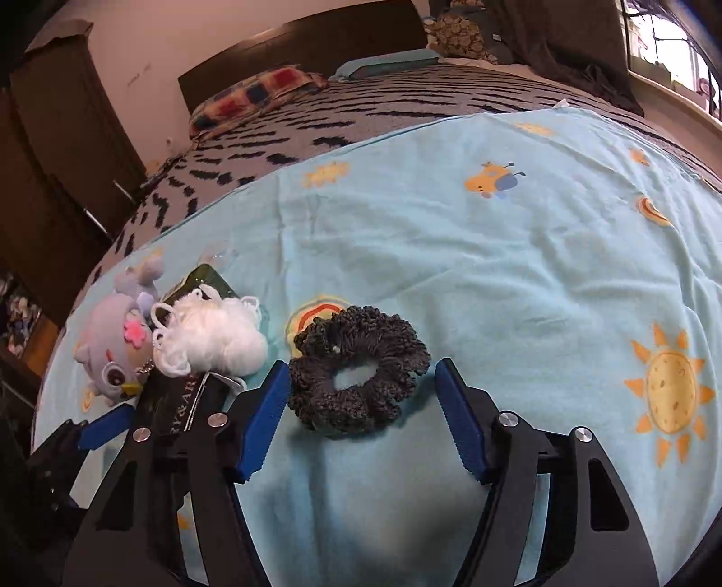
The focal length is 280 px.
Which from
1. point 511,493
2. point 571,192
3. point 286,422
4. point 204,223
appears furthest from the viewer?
point 204,223

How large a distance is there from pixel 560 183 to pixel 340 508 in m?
0.269

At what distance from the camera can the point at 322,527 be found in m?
0.084

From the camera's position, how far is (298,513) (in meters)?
0.091

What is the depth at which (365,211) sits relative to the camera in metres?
0.211

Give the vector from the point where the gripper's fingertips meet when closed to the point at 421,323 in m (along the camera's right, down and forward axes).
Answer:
(0.029, -0.023, 0.005)

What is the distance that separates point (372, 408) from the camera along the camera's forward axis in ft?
0.335

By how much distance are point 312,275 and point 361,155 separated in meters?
0.199

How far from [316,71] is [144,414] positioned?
169.8cm

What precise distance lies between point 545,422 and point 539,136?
13.02 inches

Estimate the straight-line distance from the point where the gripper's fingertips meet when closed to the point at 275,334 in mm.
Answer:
62

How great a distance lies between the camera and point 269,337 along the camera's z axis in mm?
161

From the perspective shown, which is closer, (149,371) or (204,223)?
(149,371)

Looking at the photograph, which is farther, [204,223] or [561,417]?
[204,223]

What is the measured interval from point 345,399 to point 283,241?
6.12 inches

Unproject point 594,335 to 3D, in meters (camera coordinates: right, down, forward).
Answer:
(0.111, 0.018, 0.096)

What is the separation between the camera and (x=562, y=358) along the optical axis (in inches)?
3.81

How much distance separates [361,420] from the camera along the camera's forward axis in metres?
0.101

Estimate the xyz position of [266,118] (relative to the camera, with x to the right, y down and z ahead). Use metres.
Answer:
(-0.393, -0.750, 0.941)

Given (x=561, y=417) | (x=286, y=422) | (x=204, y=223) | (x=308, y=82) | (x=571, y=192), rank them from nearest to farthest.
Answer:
(x=561, y=417)
(x=286, y=422)
(x=571, y=192)
(x=204, y=223)
(x=308, y=82)

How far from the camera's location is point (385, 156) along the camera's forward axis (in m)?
0.282

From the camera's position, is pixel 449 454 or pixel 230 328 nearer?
pixel 449 454

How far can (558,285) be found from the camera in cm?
12.1

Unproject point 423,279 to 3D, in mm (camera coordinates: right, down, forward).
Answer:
(35, -10, 152)

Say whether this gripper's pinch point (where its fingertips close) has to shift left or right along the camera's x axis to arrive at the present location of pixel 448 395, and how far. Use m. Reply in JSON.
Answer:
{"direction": "right", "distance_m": 0.031}

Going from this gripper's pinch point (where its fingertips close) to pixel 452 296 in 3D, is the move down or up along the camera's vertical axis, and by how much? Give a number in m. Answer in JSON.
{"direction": "up", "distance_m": 0.037}
